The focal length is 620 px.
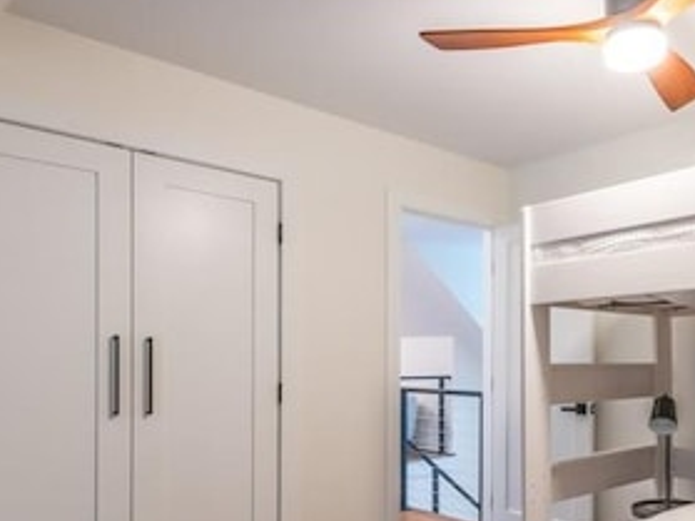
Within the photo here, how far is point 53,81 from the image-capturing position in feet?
8.65

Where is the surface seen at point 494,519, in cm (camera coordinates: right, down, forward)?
(87, 155, 345)

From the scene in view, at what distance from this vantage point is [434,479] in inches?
182

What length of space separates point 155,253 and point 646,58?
6.31ft

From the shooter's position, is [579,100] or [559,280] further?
[579,100]

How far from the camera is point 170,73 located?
286 centimetres

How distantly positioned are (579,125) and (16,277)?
245 cm

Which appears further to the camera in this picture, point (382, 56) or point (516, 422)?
point (516, 422)

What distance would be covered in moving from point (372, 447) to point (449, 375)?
2.14 meters

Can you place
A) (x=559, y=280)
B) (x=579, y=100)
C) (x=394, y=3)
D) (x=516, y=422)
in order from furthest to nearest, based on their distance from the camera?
(x=516, y=422)
(x=579, y=100)
(x=394, y=3)
(x=559, y=280)

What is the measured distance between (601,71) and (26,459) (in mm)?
2588

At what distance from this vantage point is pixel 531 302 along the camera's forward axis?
1.95 m

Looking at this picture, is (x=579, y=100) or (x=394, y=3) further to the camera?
(x=579, y=100)

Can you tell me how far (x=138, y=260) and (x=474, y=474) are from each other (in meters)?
3.03

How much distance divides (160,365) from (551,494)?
1605 mm

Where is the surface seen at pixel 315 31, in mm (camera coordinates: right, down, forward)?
(-71, -790, 2474)

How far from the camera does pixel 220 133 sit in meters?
2.93

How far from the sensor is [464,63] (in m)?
2.58

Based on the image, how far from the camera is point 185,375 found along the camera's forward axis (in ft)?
8.84

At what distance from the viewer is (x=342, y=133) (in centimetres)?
323

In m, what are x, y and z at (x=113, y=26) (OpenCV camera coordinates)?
(-0.76, -0.78, 2.61)

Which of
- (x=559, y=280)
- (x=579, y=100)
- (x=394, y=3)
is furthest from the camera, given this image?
(x=579, y=100)

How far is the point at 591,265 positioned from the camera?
1.77m
